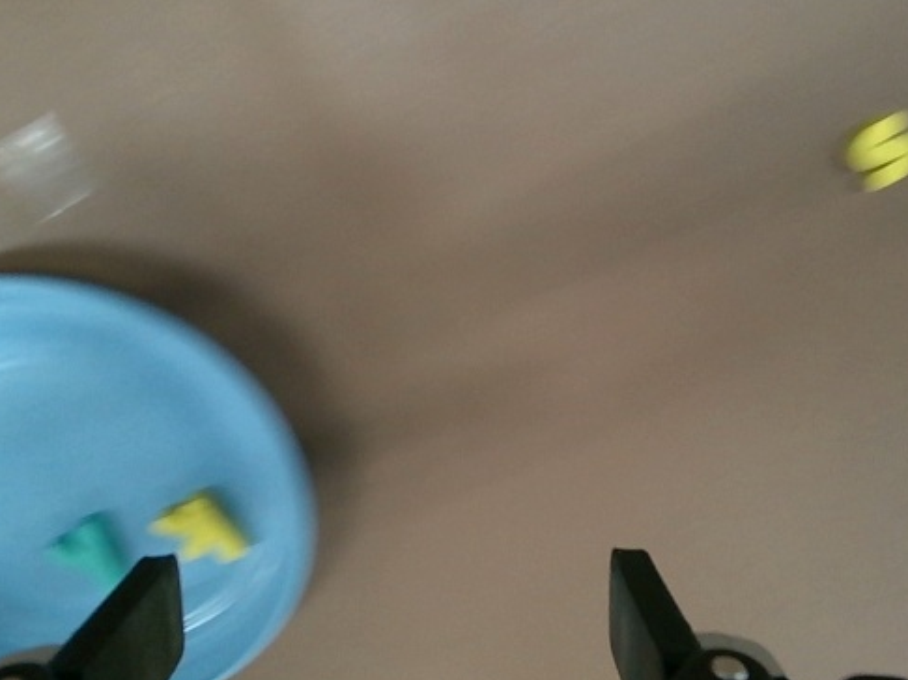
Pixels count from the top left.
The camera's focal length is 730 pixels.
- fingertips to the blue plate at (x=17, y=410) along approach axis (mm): 112
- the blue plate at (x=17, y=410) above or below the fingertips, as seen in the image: above
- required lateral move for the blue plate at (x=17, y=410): left
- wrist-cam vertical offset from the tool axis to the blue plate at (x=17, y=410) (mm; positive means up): 7
